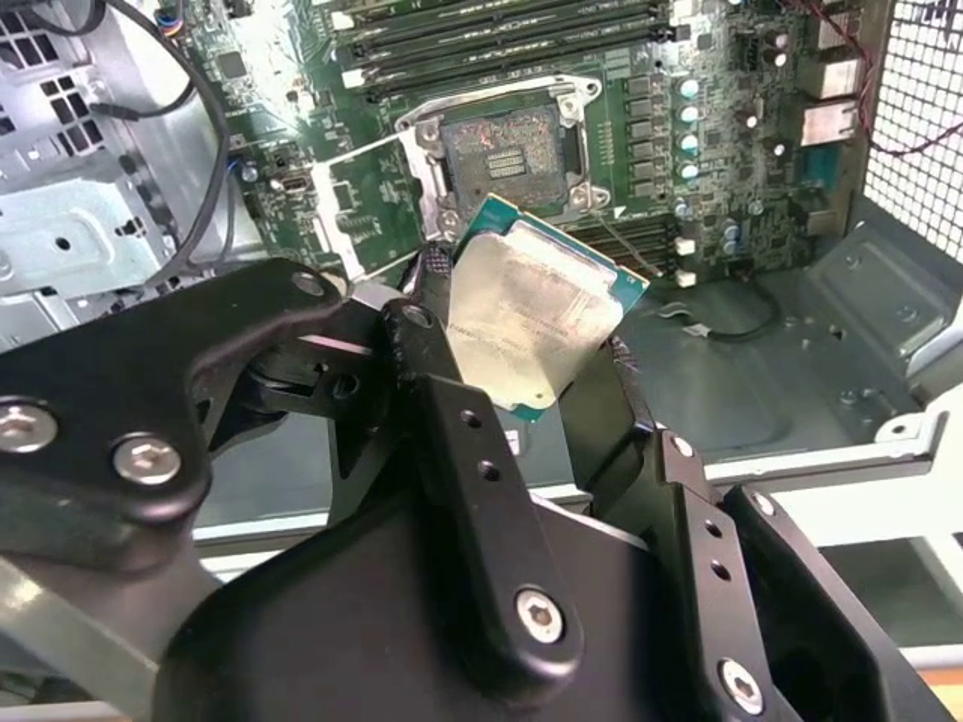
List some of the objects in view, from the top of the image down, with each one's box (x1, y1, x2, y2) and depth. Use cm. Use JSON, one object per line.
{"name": "green computer motherboard", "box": [182, 0, 859, 286], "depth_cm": 29.3}
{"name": "red wire", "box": [793, 0, 963, 158], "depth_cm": 23.9}
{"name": "black cable", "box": [89, 81, 196, 122], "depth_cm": 30.7}
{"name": "black cable", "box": [659, 278, 782, 344], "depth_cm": 30.8}

